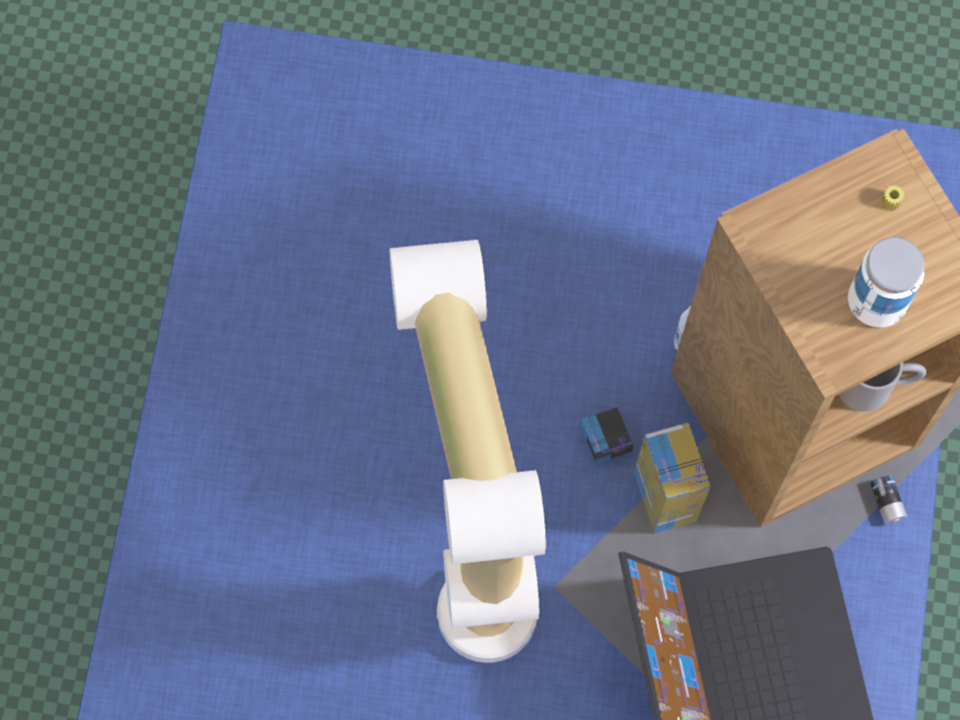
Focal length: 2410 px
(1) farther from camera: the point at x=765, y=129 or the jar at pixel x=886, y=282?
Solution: the point at x=765, y=129
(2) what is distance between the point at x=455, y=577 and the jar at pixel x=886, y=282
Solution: approximately 0.71 m
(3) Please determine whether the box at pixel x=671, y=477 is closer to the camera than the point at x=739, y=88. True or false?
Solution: true
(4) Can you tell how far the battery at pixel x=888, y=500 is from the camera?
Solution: approximately 3.34 m
